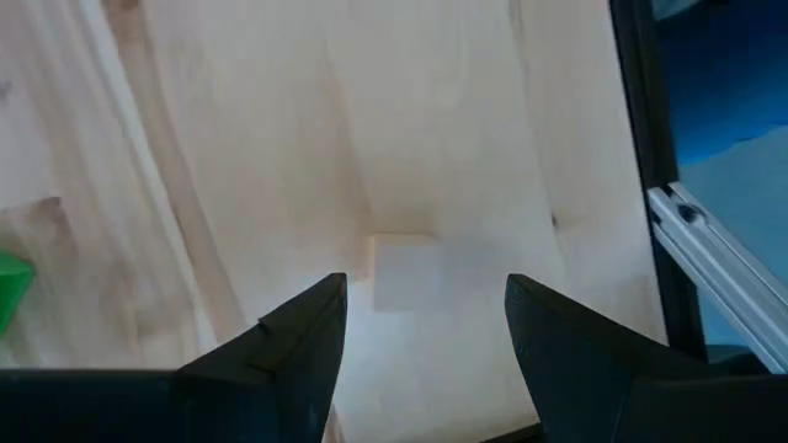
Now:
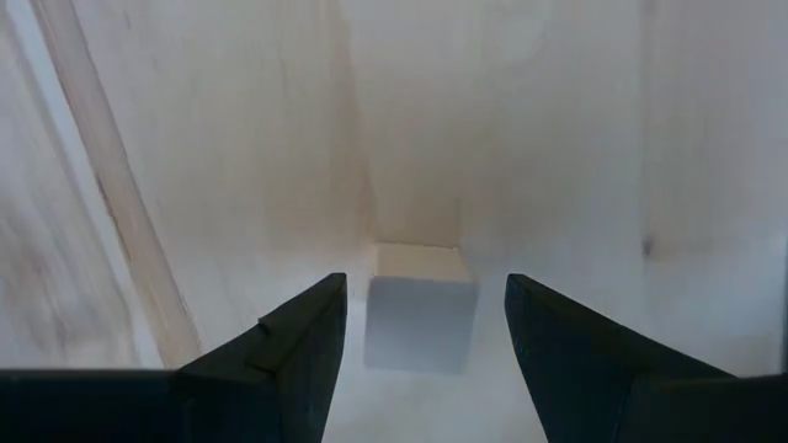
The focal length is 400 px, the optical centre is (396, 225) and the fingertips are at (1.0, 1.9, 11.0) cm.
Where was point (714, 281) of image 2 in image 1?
[603, 241]
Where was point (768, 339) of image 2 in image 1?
[647, 278]
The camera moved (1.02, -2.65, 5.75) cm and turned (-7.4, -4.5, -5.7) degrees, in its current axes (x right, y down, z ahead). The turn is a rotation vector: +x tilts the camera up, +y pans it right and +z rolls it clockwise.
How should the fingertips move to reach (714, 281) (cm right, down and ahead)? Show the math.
Same point in image 1: (603, 241)
Lens distortion: small
Corrected for the turn = (603, 241) rotated by (7.4, 4.5, 5.7) degrees = (644, 212)
Shift in x = 644 − 714 = -70 px
Pixels from centre = 644 − 396 = 248 px
Depth = (focal length × move right − pixels from centre × move ahead) / shift = (400 × 1.02 − 248 × 5.75) / (-70) = (408 − 1426) / (-70) = -1018 / (-70) = 14.5 cm
Right of the camera ≈ 11.7 cm
Down from the camera ≈ 2.1 cm
Offset = (right, down, depth) − fingertips = (11.7, 2.1, 14.5) − (1.0, 1.9, 11.0) = (10.7, 0.2, 3.5) cm
Between the fingers? no
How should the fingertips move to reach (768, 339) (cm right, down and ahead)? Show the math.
Same point in image 1: (647, 278)
Lens distortion: small
Corrected for the turn = (647, 278) rotated by (7.4, 4.5, 5.7) degrees = (685, 255)
Shift in y = 255 − 339 = -84 px
Pixels from centre = 255 − 225 = 30 px
Depth = (focal length × move down − pixels from centre × move ahead) / shift = (400 × (-2.65) − 30 × 5.75) / (-84) = (-1060 − 172.5) / (-84) = -1232.5 / (-84) = 14.7 cm
Right of the camera ≈ 13.9 cm
Down from the camera ≈ 4.2 cm
Offset = (right, down, depth) − fingertips = (13.9, 4.2, 14.7) − (1.0, 1.9, 11.0) = (12.9, 2.3, 3.7) cm
Between the fingers? no
